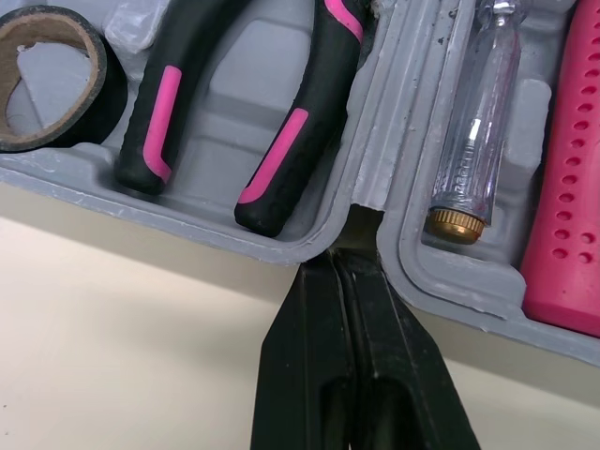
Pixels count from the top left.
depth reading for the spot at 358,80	92mm.
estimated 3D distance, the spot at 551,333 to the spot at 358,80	73mm.
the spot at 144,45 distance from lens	96mm.
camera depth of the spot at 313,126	90mm.
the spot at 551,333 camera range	79mm.
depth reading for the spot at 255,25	103mm.
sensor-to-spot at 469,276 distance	82mm.
